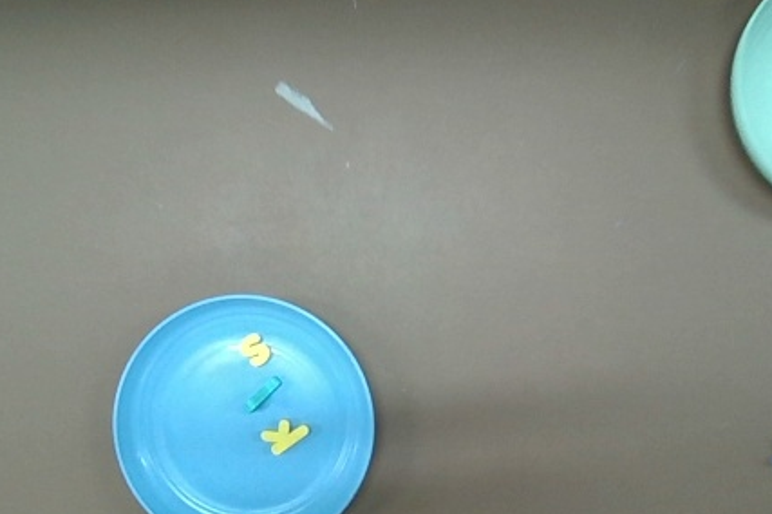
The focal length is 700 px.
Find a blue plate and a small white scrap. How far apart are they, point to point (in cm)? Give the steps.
Blue plate: at (199, 467), depth ≈ 54.6 cm
Small white scrap: at (282, 89), depth ≈ 54.6 cm
Offset across the image ≈ 30.2 cm
Depth offset = 54.6 − 54.6 = 0.0 cm
Straight-line distance = √(offset across the image² + depth offset²) = √(30.2² + 0.0²) = 30.2 cm
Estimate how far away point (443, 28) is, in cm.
54.4
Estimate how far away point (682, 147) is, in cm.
54.6
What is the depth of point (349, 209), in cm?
54.9
